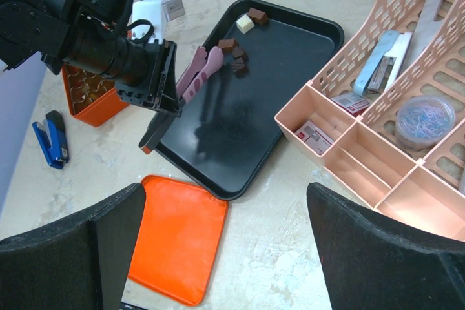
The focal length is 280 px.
Operator: Using top-left origin pixel coordinates, which of the orange lid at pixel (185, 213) or the blue stapler has the minimum vertical coordinate?
Robot: the blue stapler
Operator: If the photo is trimmed a little at a time from the top, which of the blue stapler or the orange lid gets cut off first?
Robot: the blue stapler
Operator: If a scanner bar swept this photo starting at its right side, which would it pass over sooner, the blue stapler or the orange lid?
Robot: the orange lid
Operator: Which side should I shove the blue stapler from, right or left, so it slides out of the frame across the more distant side edge?
Robot: left
